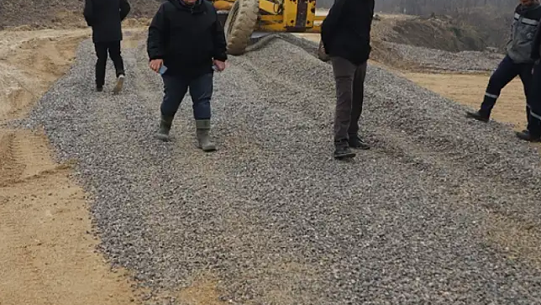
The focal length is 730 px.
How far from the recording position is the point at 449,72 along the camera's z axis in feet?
52.4

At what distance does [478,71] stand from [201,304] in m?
13.5

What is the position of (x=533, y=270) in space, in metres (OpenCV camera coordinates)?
(1.72, 0.77, 4.80)

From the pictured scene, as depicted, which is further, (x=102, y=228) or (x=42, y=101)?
(x=42, y=101)

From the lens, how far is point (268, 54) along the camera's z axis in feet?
45.2

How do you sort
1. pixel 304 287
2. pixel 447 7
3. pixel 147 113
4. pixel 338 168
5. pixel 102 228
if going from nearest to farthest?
pixel 304 287 < pixel 102 228 < pixel 338 168 < pixel 147 113 < pixel 447 7

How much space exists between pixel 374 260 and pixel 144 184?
241 cm

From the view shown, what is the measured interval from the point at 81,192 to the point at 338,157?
8.15 feet

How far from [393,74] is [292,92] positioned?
240 centimetres

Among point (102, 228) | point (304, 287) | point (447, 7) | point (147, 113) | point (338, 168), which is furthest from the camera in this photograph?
point (447, 7)

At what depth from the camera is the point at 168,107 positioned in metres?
7.67

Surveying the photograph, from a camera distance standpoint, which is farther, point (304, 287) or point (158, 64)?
point (158, 64)

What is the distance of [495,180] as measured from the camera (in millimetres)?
6680

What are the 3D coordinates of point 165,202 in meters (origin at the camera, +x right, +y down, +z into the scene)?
(-0.86, 0.41, 5.92)

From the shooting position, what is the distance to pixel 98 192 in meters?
6.21

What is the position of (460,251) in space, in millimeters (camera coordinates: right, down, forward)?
(1311, 681, 5054)

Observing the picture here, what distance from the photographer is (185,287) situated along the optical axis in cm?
450

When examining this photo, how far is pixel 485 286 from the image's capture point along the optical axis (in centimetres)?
453

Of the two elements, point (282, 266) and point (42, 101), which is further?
point (42, 101)

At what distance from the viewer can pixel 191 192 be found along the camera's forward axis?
242 inches

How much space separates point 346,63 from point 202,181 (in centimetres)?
185

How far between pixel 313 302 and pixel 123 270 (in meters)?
1.30

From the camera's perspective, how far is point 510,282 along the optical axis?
15.1 feet
